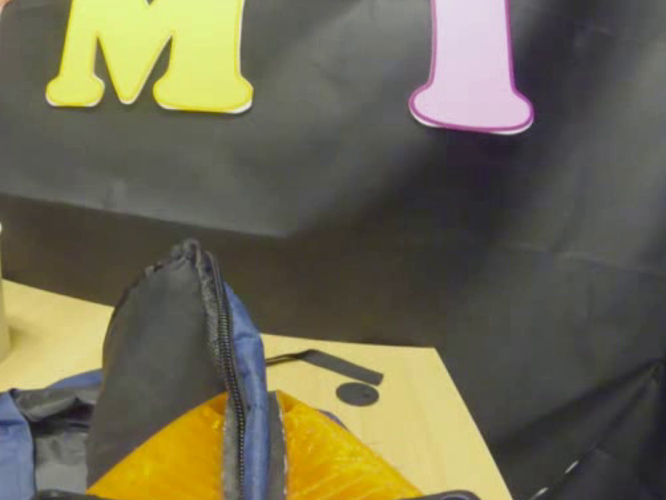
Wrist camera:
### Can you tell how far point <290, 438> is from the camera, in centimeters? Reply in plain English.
Seen from the camera, point <290, 438> lies at a depth of 11.1 cm.

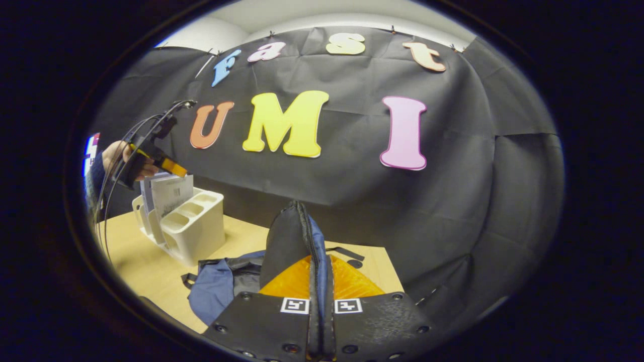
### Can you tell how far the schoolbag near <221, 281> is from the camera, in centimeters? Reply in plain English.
Seen from the camera, the schoolbag near <221, 281> lies at a depth of 29.3 cm.

